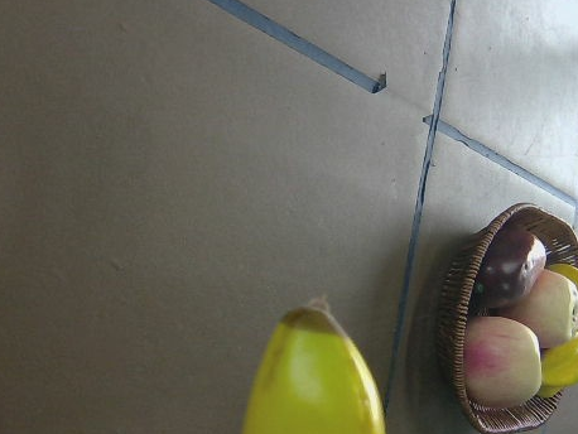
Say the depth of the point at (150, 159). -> 31.7 cm.
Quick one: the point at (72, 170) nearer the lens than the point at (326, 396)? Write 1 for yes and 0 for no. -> 0
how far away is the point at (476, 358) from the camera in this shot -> 53.0 cm.
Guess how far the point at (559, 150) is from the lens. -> 74.9 cm.
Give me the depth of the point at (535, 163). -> 69.6 cm.
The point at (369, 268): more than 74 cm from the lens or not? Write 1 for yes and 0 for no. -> 0
